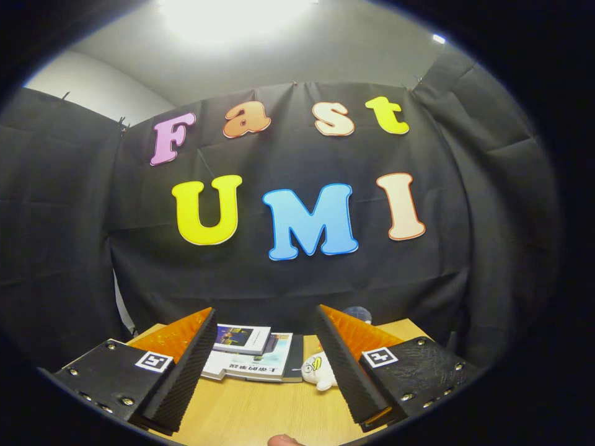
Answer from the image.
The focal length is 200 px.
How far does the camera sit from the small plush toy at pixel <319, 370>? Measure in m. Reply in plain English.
Depth: 0.364 m.
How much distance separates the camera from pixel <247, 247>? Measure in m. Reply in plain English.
Estimated at 0.791 m.
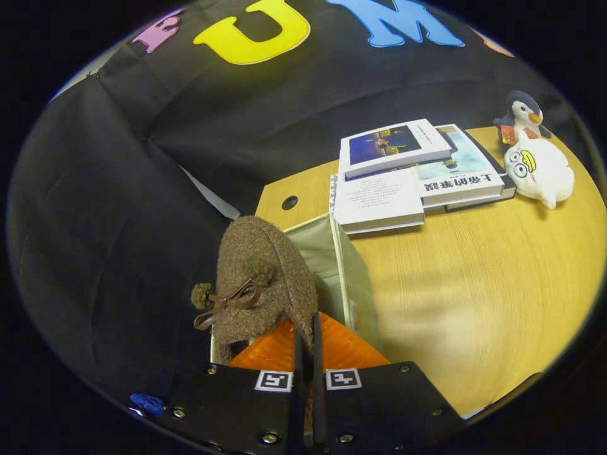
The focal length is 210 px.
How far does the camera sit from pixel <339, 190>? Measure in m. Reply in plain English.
Depth: 0.414 m.
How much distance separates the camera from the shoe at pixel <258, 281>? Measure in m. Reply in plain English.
Estimated at 0.135 m.
